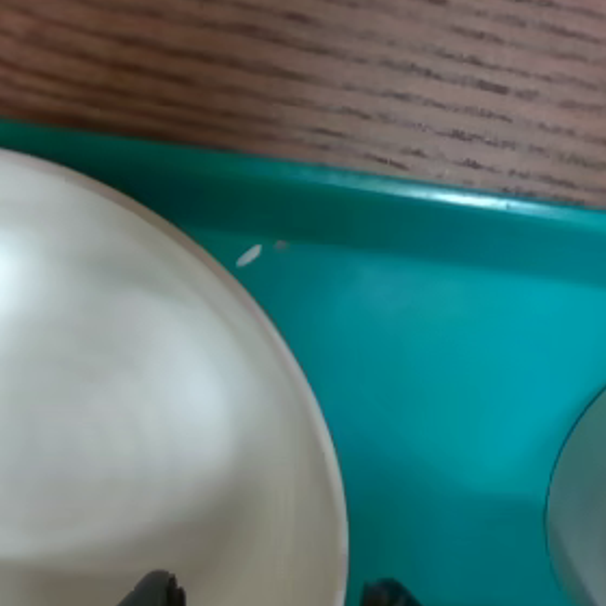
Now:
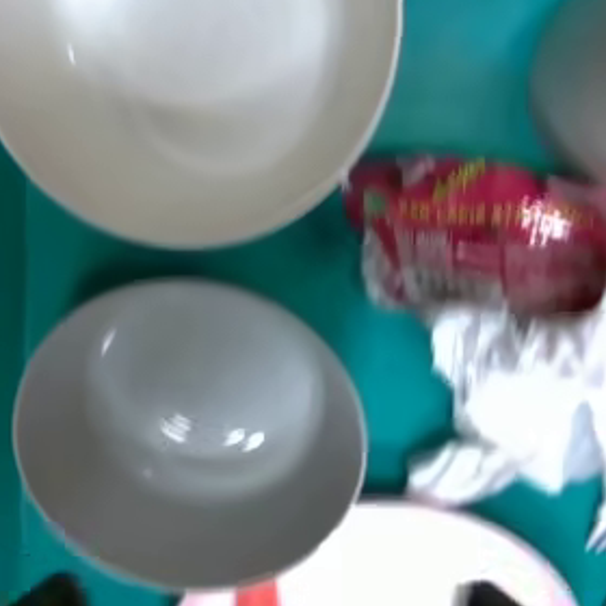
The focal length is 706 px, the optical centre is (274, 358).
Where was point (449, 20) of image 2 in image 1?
[422, 431]
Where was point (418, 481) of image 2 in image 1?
out of view
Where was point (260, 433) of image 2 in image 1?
out of view
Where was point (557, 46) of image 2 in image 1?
[594, 488]
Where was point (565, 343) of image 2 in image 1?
out of view
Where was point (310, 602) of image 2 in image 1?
out of view
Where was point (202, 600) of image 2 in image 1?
out of view
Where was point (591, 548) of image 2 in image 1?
out of view
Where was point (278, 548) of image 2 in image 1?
out of view
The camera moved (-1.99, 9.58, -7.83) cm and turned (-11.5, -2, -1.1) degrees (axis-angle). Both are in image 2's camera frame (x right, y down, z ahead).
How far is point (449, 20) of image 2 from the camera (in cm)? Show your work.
In image 1: (422, 431)
Lens distortion: small
Without the rotation = (422, 431) rotated by (11.5, 2, 1.1) degrees = (448, 292)
Disparity in y = 292 - 20 = 272 px
Pixels from centre = 292 - 358 = -66 px
Depth = (focal length * move down - pixels from centre * move ahead) / disparity = (706 * 9.58 - (-66) * (-7.83)) / 272 = (6763.48 - 516.78) / 272 = 6246.7 / 272 = 23.0 cm
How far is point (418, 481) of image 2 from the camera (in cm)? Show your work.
In image 1: out of view, so can't triangulate
Depth by eye ~ 27.6 cm
